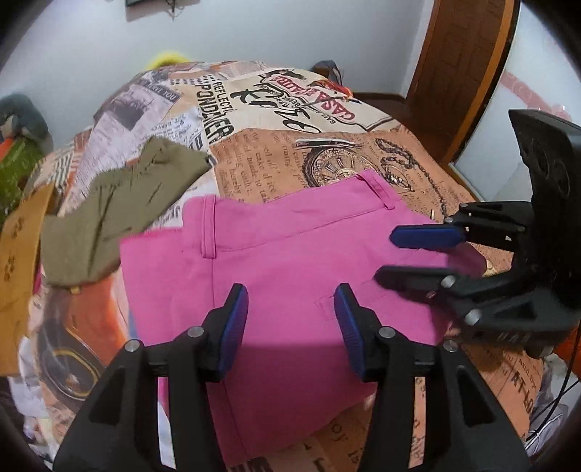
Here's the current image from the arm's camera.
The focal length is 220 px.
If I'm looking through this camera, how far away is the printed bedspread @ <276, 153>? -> about 244 millimeters
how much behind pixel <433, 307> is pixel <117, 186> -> about 161 millimeters
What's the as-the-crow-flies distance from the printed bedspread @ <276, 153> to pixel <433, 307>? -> about 218 millimeters
